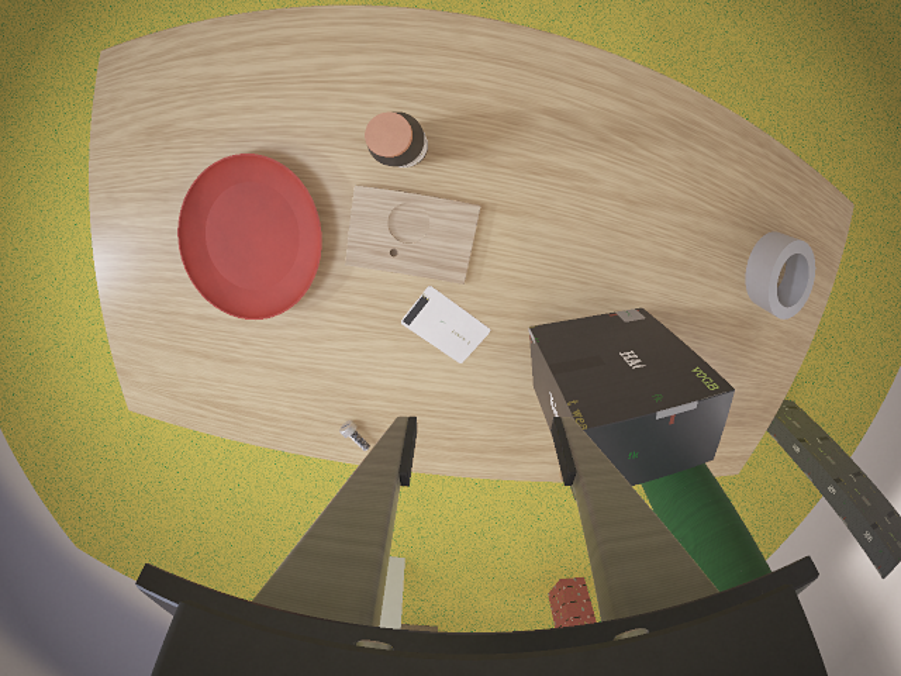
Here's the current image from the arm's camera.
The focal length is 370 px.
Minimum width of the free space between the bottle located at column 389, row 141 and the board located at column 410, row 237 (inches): 0.9in
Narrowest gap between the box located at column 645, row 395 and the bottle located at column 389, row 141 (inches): 8.3in
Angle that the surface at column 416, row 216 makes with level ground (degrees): 1°
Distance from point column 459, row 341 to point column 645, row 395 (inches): 8.4in
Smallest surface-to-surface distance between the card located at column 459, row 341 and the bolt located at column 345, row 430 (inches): 5.8in
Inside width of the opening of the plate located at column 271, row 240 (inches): 7.0in
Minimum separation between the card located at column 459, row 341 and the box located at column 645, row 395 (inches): 1.7in
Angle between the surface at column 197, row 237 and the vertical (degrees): 69°
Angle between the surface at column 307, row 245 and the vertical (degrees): 67°
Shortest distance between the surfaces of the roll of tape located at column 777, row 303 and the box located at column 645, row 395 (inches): 6.9in
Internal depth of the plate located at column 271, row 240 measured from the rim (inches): 0.6in
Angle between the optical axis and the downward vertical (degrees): 26°
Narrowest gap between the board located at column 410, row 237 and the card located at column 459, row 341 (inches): 0.4in
